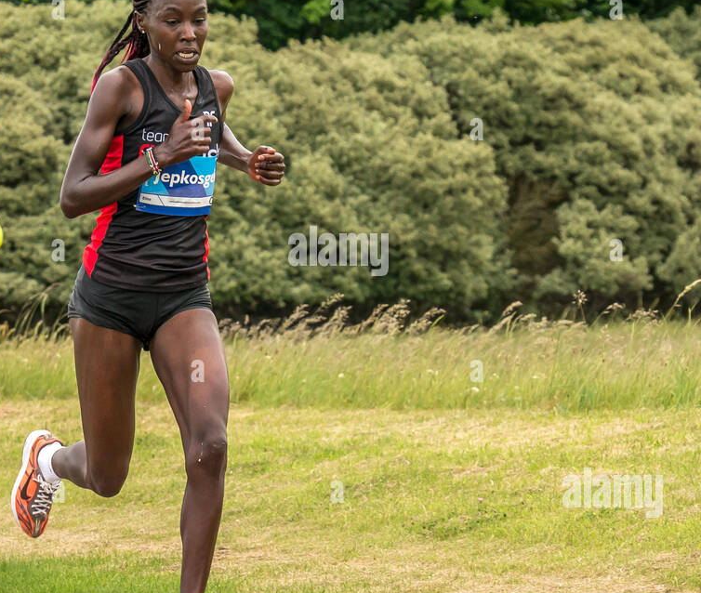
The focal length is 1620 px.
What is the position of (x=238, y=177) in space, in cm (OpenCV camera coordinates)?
(-141, -149, 2044)

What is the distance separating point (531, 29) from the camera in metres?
25.7

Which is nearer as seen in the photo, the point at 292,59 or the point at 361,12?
the point at 292,59

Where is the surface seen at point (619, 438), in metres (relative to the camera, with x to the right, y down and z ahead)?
(1.65, 0.87, 10.00)

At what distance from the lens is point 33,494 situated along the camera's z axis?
6.85 m

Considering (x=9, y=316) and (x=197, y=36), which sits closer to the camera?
(x=197, y=36)

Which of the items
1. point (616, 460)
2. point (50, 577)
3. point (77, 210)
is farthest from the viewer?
point (616, 460)

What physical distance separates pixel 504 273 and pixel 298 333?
8.28 meters

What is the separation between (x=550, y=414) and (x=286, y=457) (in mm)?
1986

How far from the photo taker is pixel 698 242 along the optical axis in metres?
24.3

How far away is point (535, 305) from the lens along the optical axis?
24.2 meters

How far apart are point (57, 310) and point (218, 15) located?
5.14 metres

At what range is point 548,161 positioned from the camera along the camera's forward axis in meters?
24.2

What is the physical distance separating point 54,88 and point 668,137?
971cm

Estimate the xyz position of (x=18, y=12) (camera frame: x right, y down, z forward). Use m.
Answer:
(-4.30, -3.68, 20.98)

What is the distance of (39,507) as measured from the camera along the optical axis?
6.86 metres

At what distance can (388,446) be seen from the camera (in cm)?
1049

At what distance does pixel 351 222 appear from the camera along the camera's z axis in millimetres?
21422

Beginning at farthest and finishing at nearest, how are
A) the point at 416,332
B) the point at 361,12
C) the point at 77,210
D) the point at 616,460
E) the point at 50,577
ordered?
the point at 361,12
the point at 416,332
the point at 616,460
the point at 50,577
the point at 77,210

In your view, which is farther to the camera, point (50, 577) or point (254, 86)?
point (254, 86)

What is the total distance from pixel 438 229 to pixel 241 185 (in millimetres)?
3158

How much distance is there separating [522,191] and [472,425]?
13981 millimetres

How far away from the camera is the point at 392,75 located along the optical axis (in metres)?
23.1
